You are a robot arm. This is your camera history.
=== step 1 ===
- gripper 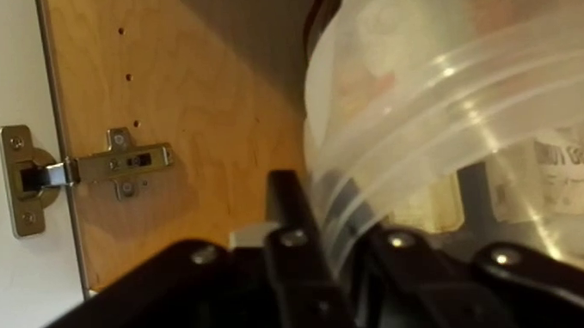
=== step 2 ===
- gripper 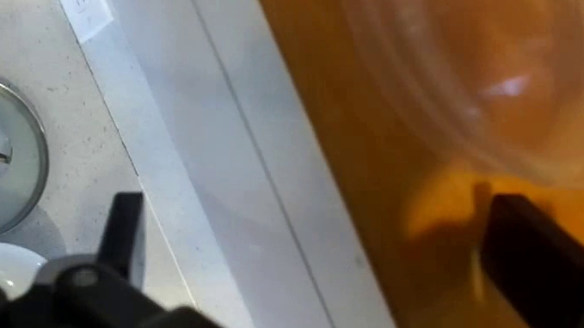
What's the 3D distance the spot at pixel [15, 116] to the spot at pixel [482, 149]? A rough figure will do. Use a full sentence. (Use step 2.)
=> The real-world distance between the spot at pixel [15, 116] and the spot at pixel [482, 149] is approximately 576 millimeters.
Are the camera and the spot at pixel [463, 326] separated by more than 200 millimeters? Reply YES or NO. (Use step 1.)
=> NO
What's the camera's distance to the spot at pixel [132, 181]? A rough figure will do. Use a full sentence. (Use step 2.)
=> The z-distance from the camera to the spot at pixel [132, 181] is 729 millimeters.
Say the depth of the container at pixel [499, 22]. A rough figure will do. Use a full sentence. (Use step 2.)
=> The z-distance from the camera to the container at pixel [499, 22] is 155 millimeters.
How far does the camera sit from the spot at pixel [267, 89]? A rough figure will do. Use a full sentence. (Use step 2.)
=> Seen from the camera, the spot at pixel [267, 89] lies at a depth of 142 millimeters.
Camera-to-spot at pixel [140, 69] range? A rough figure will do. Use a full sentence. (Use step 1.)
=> The camera is separated from the spot at pixel [140, 69] by 419 millimeters.
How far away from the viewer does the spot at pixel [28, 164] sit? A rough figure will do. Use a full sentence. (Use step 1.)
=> The estimated depth of the spot at pixel [28, 164] from the camera is 355 millimeters.
